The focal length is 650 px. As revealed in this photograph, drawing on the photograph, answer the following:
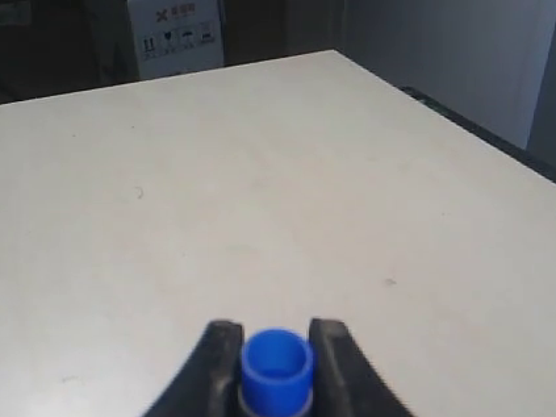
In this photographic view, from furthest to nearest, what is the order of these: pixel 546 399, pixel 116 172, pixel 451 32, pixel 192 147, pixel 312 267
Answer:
pixel 451 32
pixel 192 147
pixel 116 172
pixel 312 267
pixel 546 399

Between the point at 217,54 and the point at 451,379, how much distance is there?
1248 millimetres

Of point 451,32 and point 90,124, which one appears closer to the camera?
point 90,124

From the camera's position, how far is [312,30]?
1.63 m

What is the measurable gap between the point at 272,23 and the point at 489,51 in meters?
0.79

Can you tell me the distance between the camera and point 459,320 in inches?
15.78

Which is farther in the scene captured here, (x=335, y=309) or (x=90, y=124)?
(x=90, y=124)

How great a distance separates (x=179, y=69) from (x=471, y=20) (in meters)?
0.67

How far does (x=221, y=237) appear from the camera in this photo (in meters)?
0.47

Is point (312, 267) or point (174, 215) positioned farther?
point (174, 215)

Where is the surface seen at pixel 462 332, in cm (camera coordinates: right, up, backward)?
(11.1, -7.4, -39.2)

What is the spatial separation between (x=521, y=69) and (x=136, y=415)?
0.84 metres

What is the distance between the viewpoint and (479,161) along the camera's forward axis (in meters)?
0.57

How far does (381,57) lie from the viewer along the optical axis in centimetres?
136.1

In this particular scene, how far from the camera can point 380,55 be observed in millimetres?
1365

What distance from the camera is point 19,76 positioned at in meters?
1.58

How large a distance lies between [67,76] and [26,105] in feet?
3.46

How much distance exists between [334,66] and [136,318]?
0.45 meters

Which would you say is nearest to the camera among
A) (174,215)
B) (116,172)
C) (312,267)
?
(312,267)

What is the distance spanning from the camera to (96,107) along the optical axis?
65.6 cm

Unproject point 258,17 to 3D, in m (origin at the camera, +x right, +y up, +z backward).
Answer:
(-0.051, 0.493, -1.667)

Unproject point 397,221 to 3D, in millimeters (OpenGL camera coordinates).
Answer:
(90, -10, -489)

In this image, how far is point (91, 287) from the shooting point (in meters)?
0.42
